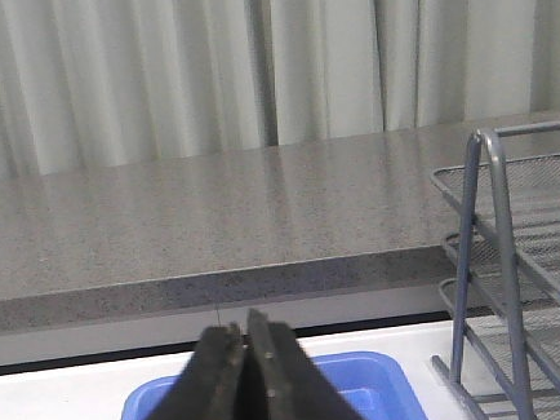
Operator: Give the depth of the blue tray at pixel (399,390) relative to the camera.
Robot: 56.9 cm
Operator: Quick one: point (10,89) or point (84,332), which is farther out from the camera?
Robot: point (10,89)
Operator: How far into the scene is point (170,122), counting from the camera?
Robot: 125.6 cm
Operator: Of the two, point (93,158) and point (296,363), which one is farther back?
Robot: point (93,158)
